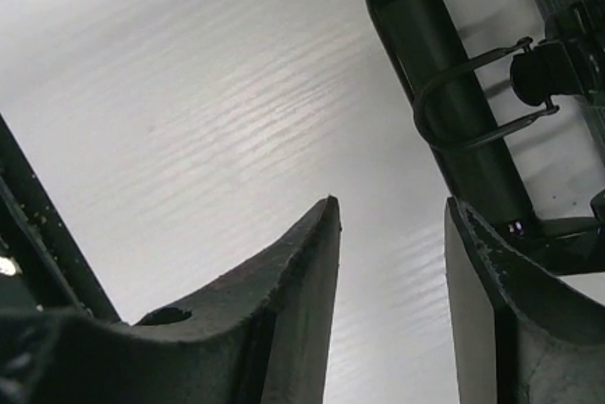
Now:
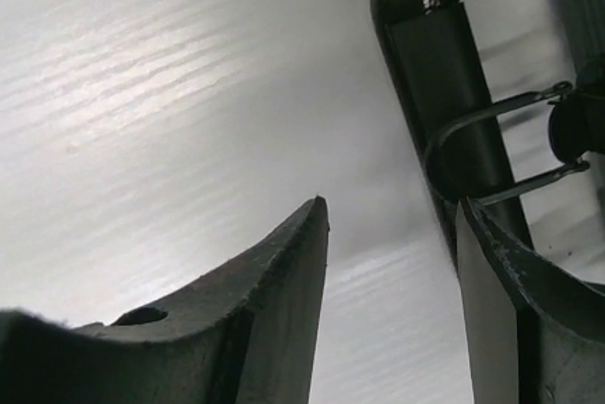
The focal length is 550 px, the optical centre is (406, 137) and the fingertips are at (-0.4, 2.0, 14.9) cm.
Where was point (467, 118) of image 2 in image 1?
[442, 75]
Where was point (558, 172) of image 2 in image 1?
[531, 117]
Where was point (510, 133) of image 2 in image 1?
[501, 94]
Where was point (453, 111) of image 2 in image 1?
[433, 71]
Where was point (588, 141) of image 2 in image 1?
[552, 85]
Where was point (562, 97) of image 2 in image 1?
[525, 49]
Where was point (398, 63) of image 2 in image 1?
[388, 38]
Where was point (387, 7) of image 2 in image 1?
out of view
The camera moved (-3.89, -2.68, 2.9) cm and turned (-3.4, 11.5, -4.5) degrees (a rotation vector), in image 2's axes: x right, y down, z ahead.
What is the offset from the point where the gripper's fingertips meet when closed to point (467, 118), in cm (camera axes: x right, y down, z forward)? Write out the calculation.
In image 1: (442, 75)
Lens distortion: small
Corrected for the turn = (442, 75) rotated by (3.4, -11.5, 4.5) degrees = (337, 40)
Disparity in x = 337 - 467 = -130 px
Pixels from centre = 337 - 406 = -69 px
Depth = (focal length * move right - pixels from centre * move ahead) / disparity = (550 * (-3.89) - (-69) * 2.9) / (-130) = (-2139.5 - (-200.1)) / (-130) = -1939.4 / (-130) = 14.9 cm
Right of the camera = (x - centre x) * depth / focal length = (467 - 406) * 14.9 / 550 = 1.7 cm
Down from the camera = (y - centre y) * depth / focal length = (118 - 137) * 14.9 / 550 = -0.5 cm
From the fingertips = (right, down, depth) - fingertips = (1.7, -0.5, 14.9) - (-0.4, 2.0, 14.9) = (2.1, -2.5, 0.0) cm
Between the fingers? no
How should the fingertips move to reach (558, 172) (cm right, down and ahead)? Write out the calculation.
In image 1: (531, 117)
Lens distortion: small
Corrected for the turn = (531, 117) rotated by (3.4, -11.5, 4.5) degrees = (421, 90)
Disparity in x = 421 - 558 = -137 px
Pixels from centre = 421 - 406 = 15 px
Depth = (focal length * move right - pixels from centre * move ahead) / disparity = (550 * (-3.89) - 15 * 2.9) / (-137) = (-2139.5 - 43.5) / (-137) = -2183 / (-137) = 15.9 cm
Right of the camera = (x - centre x) * depth / focal length = (558 - 406) * 15.9 / 550 = 4.4 cm
Down from the camera = (y - centre y) * depth / focal length = (172 - 137) * 15.9 / 550 = 1.0 cm
From the fingertips = (right, down, depth) - fingertips = (4.4, 1.0, 15.9) - (-0.4, 2.0, 14.9) = (4.8, -1.0, 1.0) cm
Between the fingers? maybe
